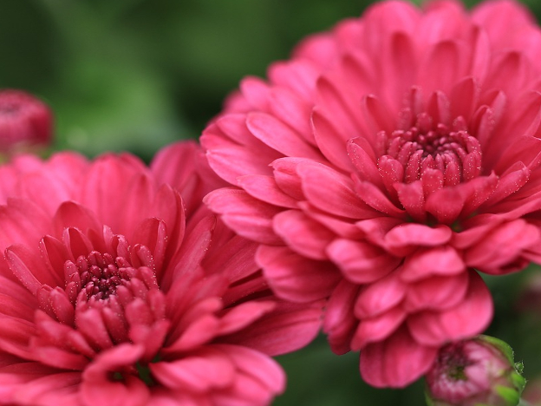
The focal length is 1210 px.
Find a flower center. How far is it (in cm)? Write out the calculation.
Location: (434, 150)
Edge pixels: (384, 140), (479, 160)
Apparent size = √((479 - 384)² + (160 - 140)²) = 97 px
Physical size ≈ 1.1 cm
Depth = focal length × physical size / apparent size = 1210 × 1.1 / 97 = 13.7 cm
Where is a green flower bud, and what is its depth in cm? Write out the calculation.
Location: (475, 383)
Edge pixels: (427, 403), (521, 364)
Apparent size = √((521 - 427)² + (403 - 364)²) = 102 px
Physical size ≈ 1.1 cm
Depth = focal length × physical size / apparent size = 1210 × 1.1 / 102 = 13.0 cm
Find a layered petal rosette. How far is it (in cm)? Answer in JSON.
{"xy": [430, 174], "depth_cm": 12.7}
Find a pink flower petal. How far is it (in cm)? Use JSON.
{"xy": [296, 274], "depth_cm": 12.1}
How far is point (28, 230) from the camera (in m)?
0.133
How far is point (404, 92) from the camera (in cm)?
14.2
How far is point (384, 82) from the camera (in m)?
0.142
